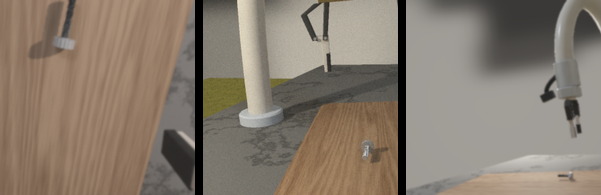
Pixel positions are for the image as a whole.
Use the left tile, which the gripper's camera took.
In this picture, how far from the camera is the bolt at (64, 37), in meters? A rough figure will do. 0.21 m
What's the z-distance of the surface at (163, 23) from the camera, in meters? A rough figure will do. 0.23 m
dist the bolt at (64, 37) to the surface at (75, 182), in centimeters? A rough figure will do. 16 cm
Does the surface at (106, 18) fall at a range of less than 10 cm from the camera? no
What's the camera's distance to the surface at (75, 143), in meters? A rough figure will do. 0.26 m
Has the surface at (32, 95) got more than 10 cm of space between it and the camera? yes
